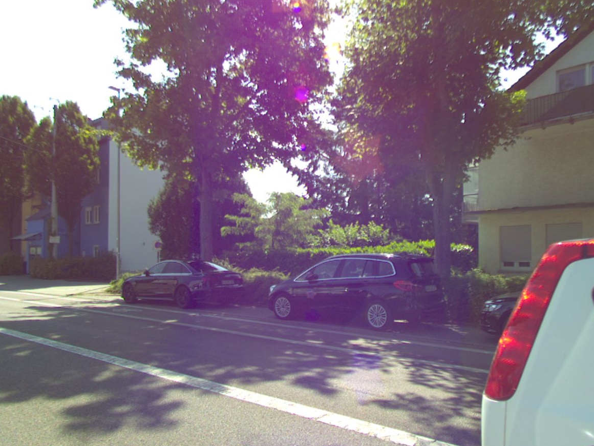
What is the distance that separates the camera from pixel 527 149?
1925cm

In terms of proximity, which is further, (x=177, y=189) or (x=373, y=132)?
(x=177, y=189)

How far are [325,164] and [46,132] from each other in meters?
19.3

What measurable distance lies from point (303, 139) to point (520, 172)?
8.32m

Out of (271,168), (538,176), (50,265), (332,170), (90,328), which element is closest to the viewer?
(90,328)

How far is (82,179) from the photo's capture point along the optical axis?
3337 cm

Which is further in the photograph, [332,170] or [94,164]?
[332,170]

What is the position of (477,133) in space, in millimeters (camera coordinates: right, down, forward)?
(4247, -2047, 12042)

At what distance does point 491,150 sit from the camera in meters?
11.9

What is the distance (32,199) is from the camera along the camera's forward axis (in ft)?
130

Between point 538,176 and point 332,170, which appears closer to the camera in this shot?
point 538,176

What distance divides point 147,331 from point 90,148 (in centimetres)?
2552

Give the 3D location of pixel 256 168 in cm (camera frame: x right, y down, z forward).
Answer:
(-170, -221, 2168)

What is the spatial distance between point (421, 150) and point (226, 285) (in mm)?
6763

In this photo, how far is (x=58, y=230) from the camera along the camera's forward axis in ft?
120

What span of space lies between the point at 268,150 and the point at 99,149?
20.2 m

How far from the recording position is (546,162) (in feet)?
61.4

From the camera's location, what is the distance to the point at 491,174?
20.3 m

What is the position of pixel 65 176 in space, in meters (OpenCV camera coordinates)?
(-14.07, -2.72, 31.40)

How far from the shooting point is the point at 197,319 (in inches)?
508

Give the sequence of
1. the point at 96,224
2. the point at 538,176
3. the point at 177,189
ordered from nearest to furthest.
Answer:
the point at 538,176 < the point at 177,189 < the point at 96,224

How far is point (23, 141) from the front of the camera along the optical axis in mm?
39375

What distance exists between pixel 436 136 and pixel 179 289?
850 centimetres
